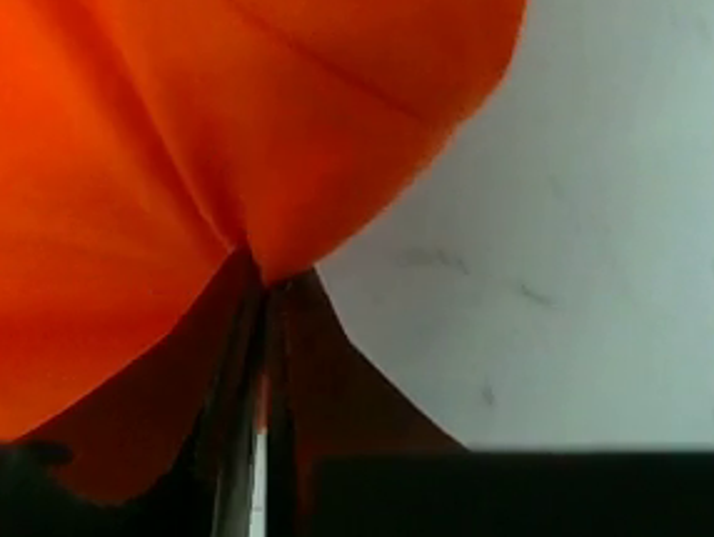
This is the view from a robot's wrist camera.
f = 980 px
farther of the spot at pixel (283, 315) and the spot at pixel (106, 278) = spot at pixel (106, 278)
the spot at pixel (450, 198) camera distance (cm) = 18.6
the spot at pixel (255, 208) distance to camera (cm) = 16.3
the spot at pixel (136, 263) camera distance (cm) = 17.5
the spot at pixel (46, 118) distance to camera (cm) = 16.3
